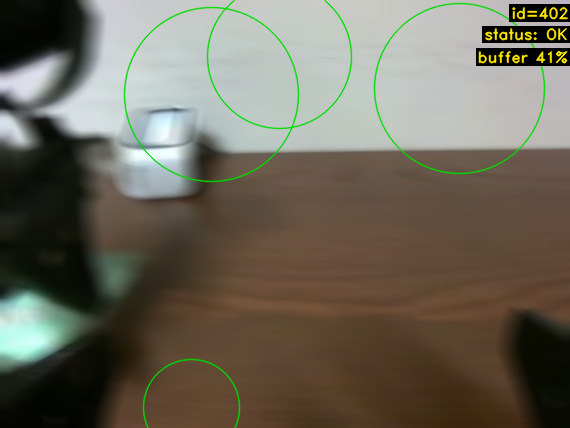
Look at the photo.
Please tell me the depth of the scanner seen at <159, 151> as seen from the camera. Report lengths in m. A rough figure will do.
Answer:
That's 0.47 meters.
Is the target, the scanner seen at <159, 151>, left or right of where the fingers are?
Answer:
Left.
